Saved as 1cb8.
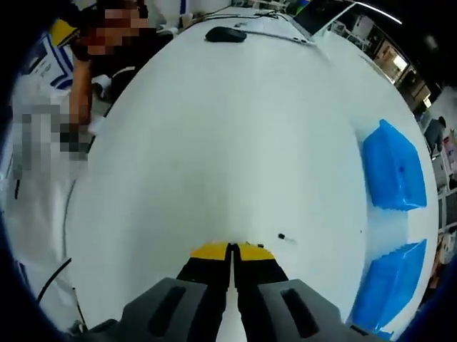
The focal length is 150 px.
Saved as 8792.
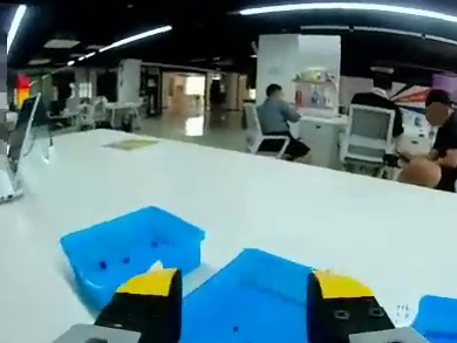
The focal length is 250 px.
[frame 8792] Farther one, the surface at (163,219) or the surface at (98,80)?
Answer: The surface at (98,80).
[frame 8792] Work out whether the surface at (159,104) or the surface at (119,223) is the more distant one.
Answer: The surface at (159,104) is deeper.
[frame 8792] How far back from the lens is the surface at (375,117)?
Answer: Somewhere near 76.4 inches.
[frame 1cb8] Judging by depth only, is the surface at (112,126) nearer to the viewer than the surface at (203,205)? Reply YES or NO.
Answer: NO
